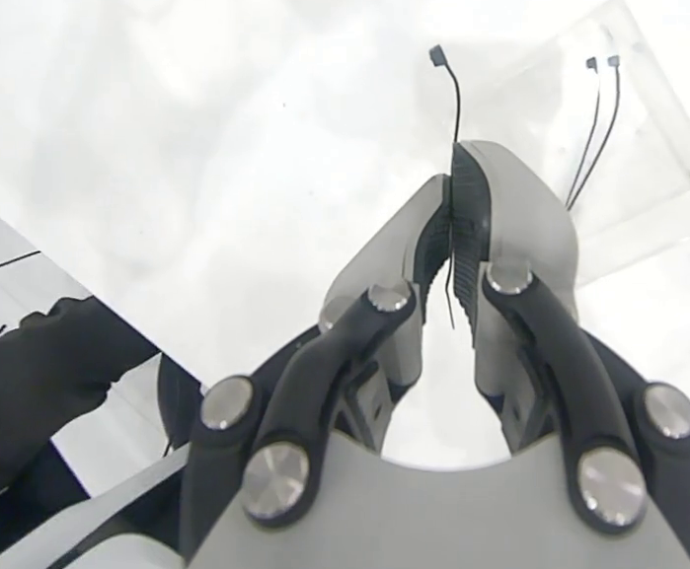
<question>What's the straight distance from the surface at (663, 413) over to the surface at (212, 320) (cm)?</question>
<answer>27.5 cm</answer>
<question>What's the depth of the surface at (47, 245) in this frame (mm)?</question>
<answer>339 mm</answer>
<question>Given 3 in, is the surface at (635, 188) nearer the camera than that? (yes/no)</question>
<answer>No</answer>
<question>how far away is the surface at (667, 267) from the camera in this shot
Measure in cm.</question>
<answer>18.1 cm</answer>
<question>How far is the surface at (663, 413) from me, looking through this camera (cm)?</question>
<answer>6.5 cm</answer>
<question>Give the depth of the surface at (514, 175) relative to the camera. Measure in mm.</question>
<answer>97 mm</answer>
